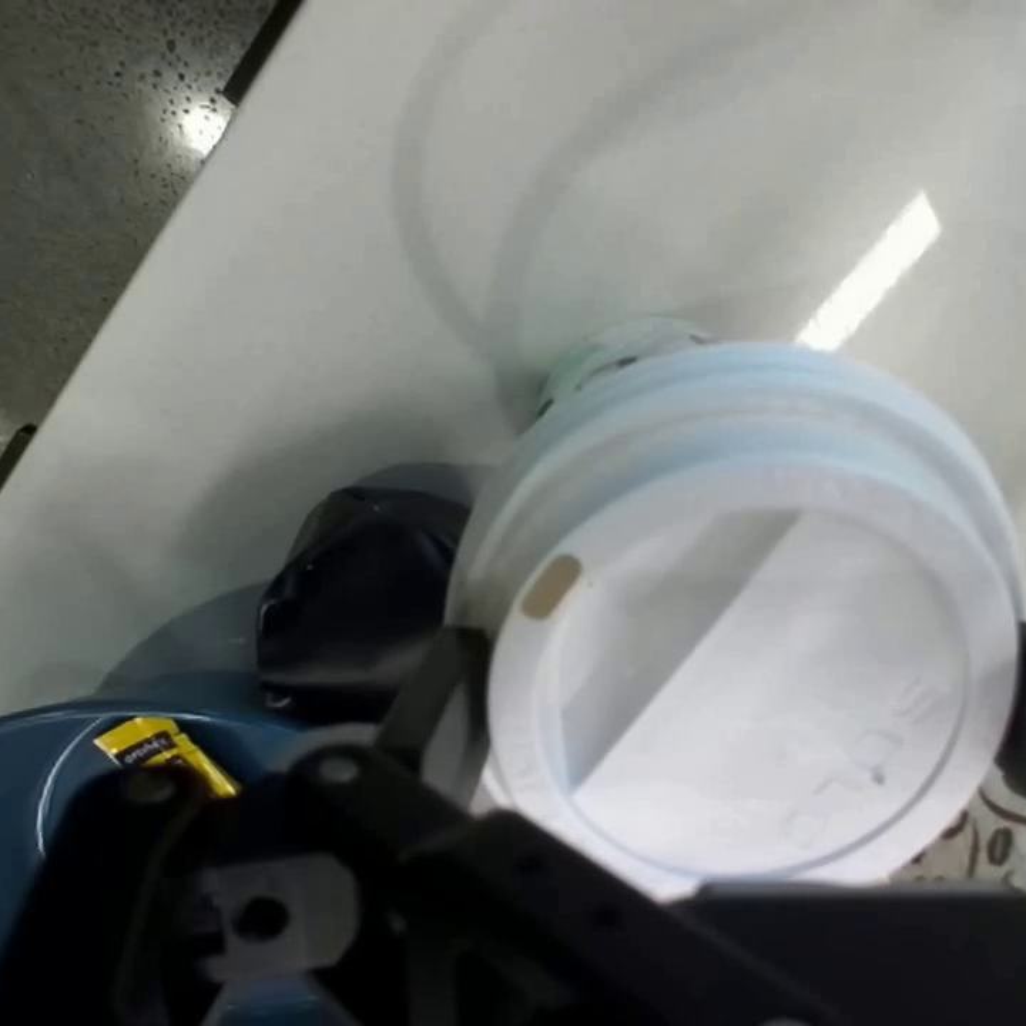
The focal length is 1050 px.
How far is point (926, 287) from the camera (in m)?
0.249
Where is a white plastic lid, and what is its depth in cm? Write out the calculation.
Pixel: (754, 660)
Edge pixels: (491, 690), (1016, 654)
Apparent size = √((1016 - 491)² + (690 - 654)²) = 526 px
True size ≈ 7.4 cm
Depth = focal length × true size / apparent size = 1050 × 7.4 / 526 = 14.8 cm
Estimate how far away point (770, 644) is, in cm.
14.7
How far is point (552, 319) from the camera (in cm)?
25.1
